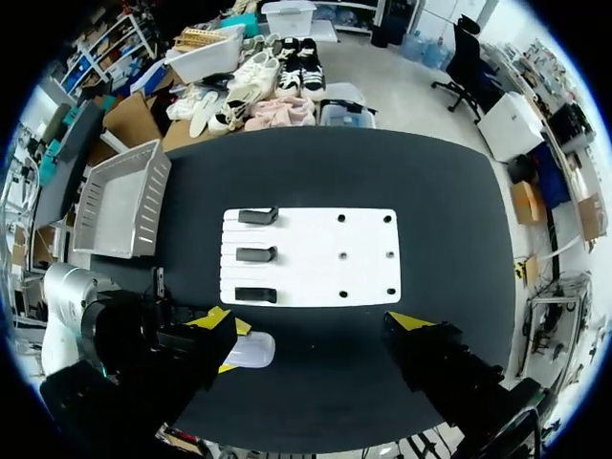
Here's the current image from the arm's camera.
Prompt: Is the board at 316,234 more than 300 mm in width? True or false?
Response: False

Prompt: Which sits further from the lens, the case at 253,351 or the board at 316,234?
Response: board

